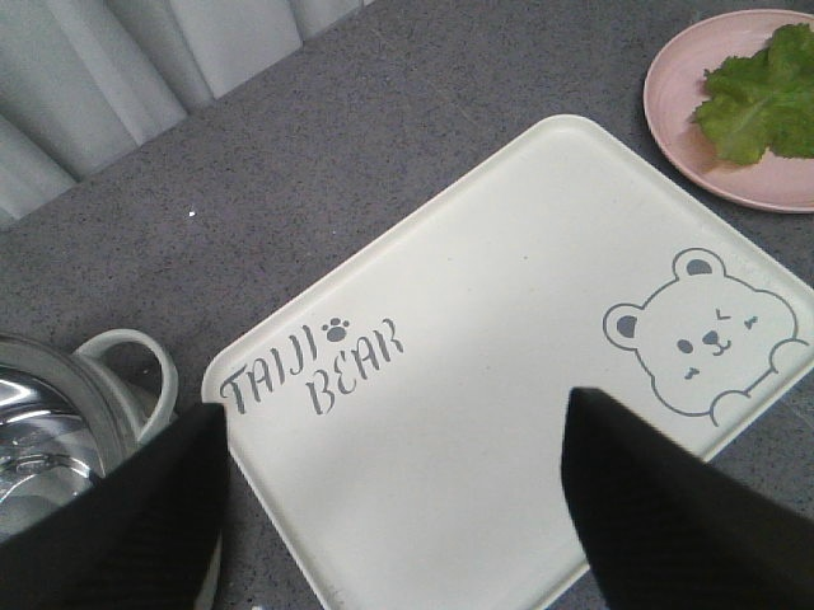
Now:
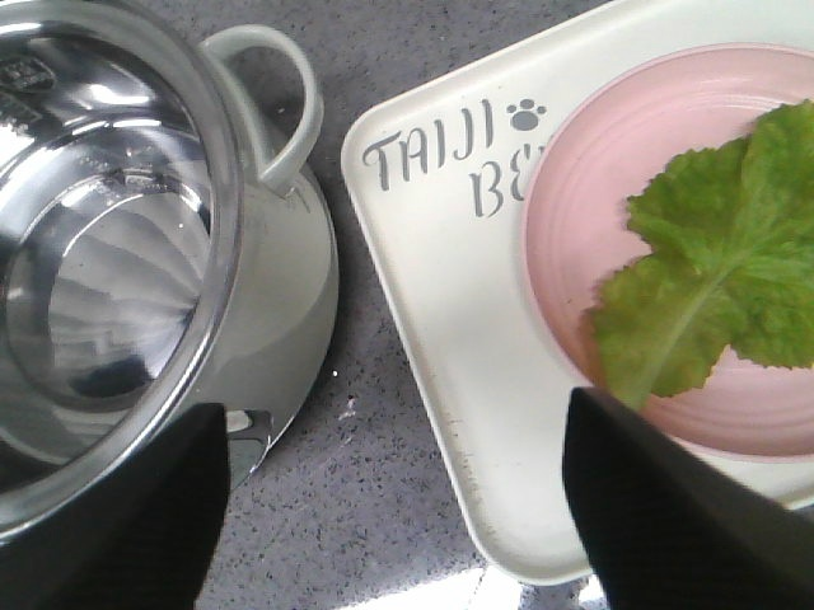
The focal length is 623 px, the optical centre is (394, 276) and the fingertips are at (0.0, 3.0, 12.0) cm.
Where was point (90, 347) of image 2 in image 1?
out of view
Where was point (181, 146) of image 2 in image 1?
[62, 423]
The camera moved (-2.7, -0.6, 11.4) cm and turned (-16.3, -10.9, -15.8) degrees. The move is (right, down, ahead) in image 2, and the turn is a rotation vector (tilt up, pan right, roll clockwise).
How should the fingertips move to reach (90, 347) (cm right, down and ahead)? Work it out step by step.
In image 1: out of view, so can't triangulate
Depth ≈ 32.7 cm
Right of the camera ≈ -15.8 cm
Down from the camera ≈ 3.7 cm
Offset = (right, down, depth) - fingertips = (-15.8, 3.7, 32.7) - (0.0, 3.0, 12.0) = (-15.8, 0.7, 20.7) cm
Would the fingertips close on that exact spot? no
